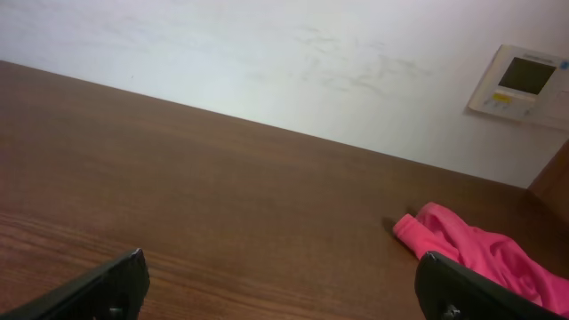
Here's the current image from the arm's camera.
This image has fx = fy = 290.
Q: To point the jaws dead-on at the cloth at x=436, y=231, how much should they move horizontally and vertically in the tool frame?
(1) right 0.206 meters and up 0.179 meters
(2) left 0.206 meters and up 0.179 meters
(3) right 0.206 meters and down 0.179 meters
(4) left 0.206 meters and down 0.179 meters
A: (3) right 0.206 meters and down 0.179 meters
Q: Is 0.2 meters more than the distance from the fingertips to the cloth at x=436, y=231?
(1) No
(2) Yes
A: (1) No
